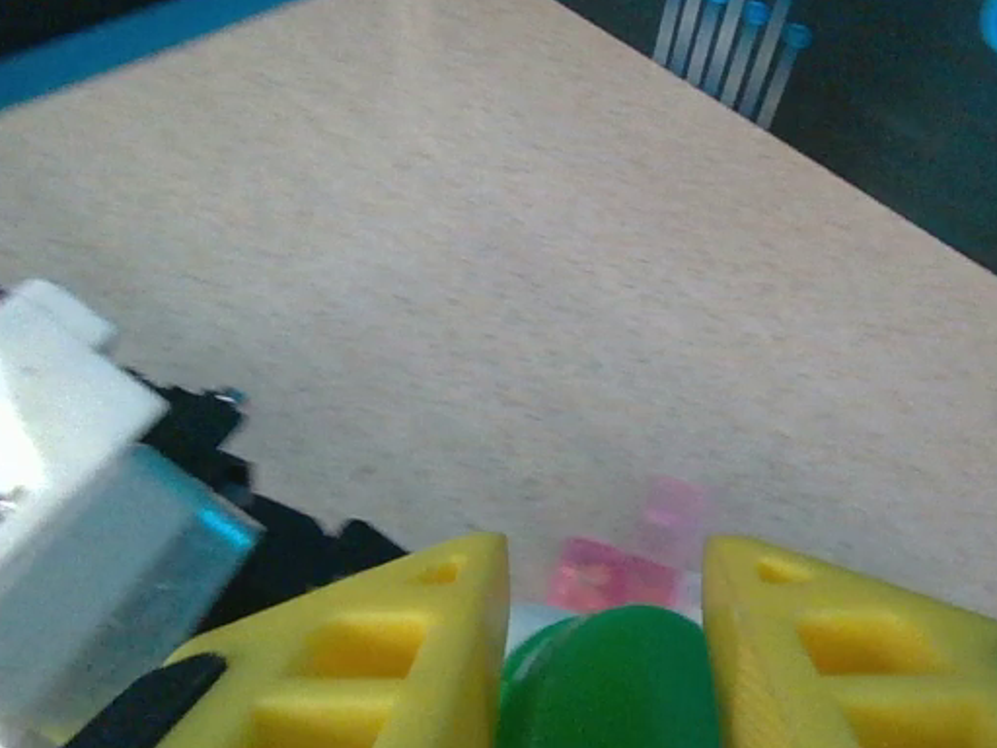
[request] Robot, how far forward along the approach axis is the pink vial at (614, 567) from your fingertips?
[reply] 7.9 in.
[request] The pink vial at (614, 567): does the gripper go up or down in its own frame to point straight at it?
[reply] Down.
